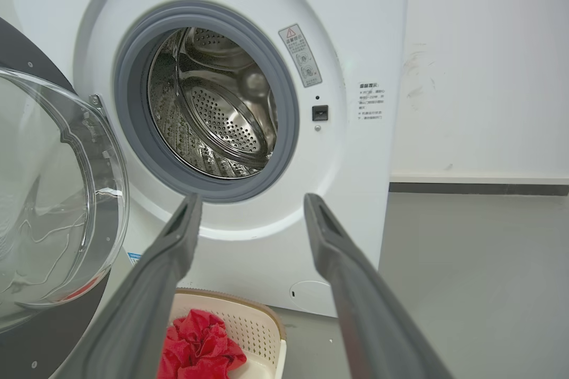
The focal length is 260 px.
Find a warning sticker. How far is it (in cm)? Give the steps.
Position in the image: (291, 35)
Edges: (288, 27), (315, 84)
Size in pixels = sqrt((315 - 288)^2 + (84 - 27)^2) = 63 px
Actual size ≈ 8.2 cm
Distance = focal length * actual size / size in pixels = 260 * 8.2 / 63 = 33.8 cm
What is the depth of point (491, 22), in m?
0.67
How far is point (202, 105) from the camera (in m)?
0.85
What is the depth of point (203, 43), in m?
0.76
